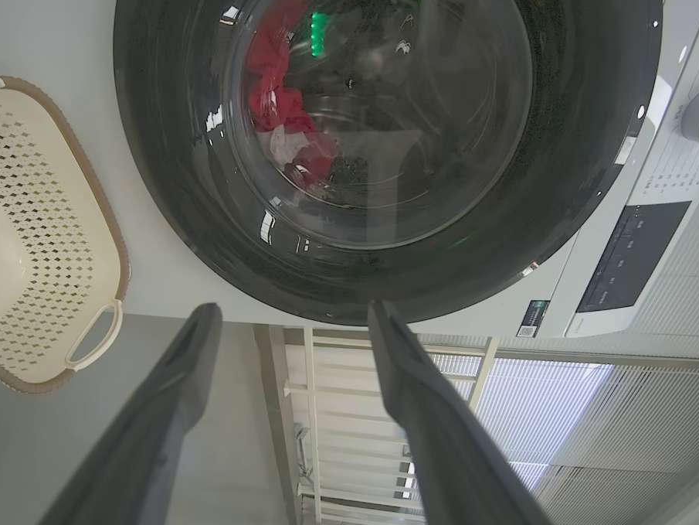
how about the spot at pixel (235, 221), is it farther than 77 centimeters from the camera Nope.
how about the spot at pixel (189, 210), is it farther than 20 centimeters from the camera Yep.
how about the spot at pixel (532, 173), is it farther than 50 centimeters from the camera Nope.
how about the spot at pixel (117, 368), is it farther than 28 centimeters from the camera Yep.
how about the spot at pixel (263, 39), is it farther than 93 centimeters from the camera Nope.
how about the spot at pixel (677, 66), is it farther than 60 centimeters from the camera Nope.
